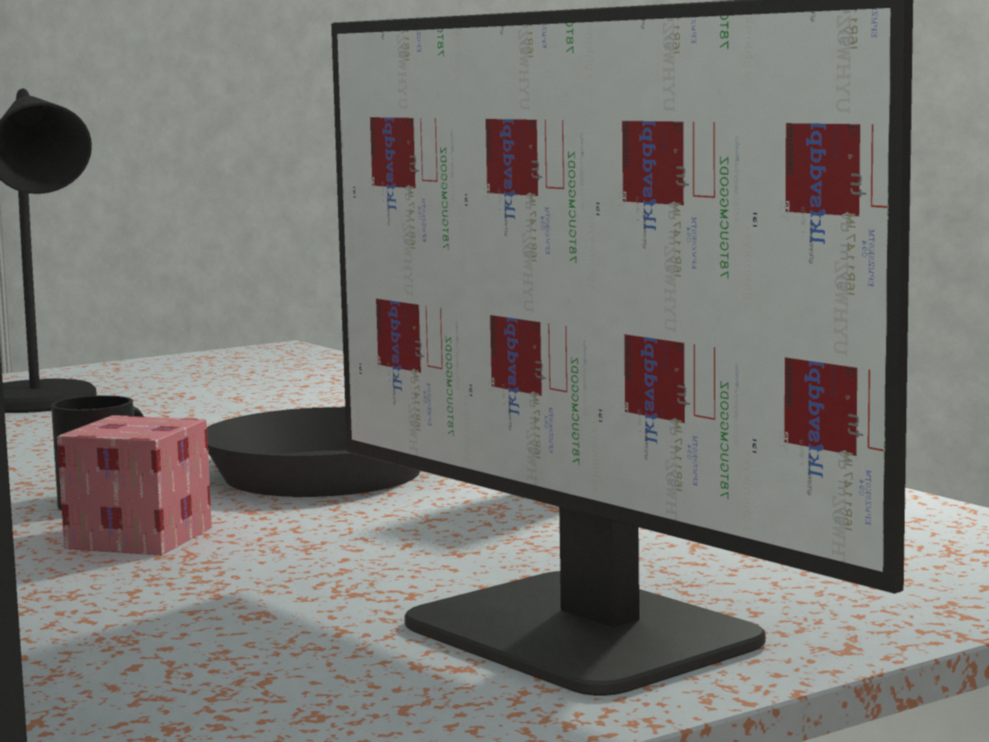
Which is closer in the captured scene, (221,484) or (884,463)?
(884,463)

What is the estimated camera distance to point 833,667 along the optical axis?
1190mm

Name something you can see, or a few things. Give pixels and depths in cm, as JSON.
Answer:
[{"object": "box", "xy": [134, 484], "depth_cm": 149.7}, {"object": "monitor", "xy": [634, 300], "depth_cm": 118.1}]

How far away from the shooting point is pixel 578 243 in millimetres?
1216

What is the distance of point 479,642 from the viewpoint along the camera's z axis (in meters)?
1.226

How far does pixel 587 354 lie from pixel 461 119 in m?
0.203

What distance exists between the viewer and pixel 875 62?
3.305 ft

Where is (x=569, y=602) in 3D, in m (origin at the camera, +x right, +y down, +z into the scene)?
(0.053, 0.164, 1.285)

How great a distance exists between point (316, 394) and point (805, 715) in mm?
1179

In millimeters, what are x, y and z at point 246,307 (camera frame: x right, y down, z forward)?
(-677, -175, 4951)

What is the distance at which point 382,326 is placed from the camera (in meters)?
1.403

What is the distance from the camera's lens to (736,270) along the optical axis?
1.108m

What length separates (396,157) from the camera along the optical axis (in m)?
1.362

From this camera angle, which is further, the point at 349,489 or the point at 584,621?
the point at 349,489

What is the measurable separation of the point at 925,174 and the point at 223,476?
2.826 meters

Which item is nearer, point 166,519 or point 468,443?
point 468,443

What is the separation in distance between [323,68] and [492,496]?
3.230m

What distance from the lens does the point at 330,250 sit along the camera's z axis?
4.827m
